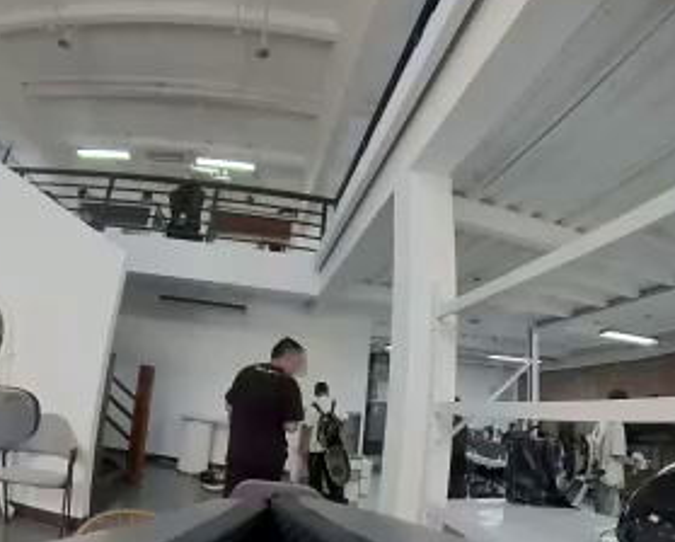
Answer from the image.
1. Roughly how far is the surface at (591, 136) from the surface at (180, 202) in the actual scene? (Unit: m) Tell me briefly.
4.02 m
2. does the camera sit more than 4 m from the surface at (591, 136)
No.
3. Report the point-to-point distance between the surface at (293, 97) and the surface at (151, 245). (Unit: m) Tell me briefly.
Looks like 3.53 m.
